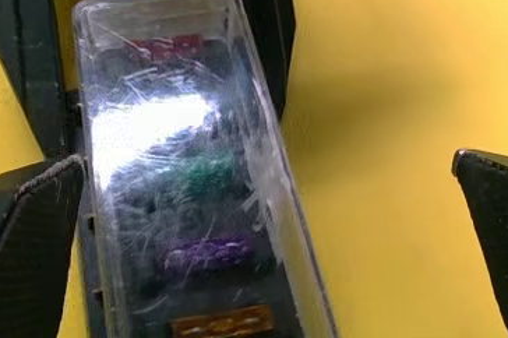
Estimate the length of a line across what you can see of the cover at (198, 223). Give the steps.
True size: about 4.5 cm
Opposite edges: (93, 246), (298, 203)
Apparent size = sqrt((298 - 93)^2 + (246 - 203)^2) = 209 px
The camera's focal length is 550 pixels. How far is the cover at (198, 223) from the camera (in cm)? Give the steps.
Depth = focal length * true size / apparent size = 550 * 4.5 / 209 = 11.8 cm
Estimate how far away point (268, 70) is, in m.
0.146
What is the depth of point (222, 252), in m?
0.114
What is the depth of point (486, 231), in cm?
9.4
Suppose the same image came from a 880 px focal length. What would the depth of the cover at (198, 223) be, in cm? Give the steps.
Depth = focal length * true size / apparent size = 880 * 4.5 / 209 = 18.9 cm
